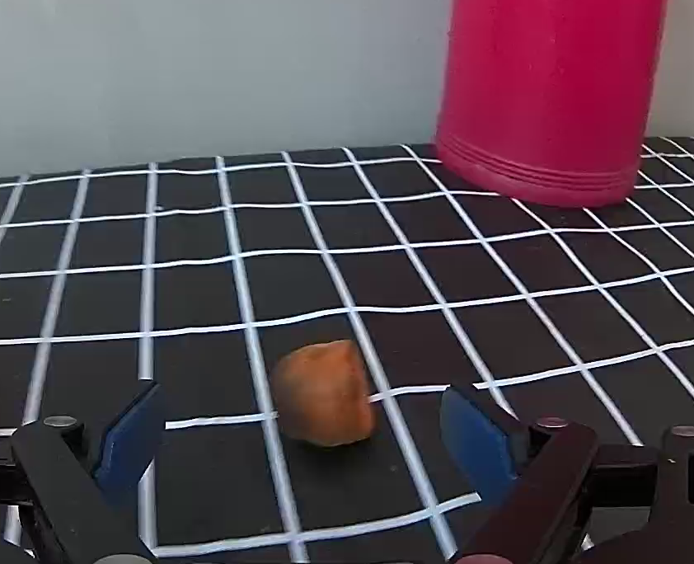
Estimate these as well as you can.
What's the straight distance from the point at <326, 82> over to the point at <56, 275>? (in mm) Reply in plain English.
About 219 mm, straight-line.
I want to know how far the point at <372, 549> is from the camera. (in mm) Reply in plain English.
152 mm from the camera.
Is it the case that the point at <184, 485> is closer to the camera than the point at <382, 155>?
yes
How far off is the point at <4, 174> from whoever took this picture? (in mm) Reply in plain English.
354 mm, roughly.
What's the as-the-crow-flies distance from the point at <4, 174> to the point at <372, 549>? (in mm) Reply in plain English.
I get 336 mm.
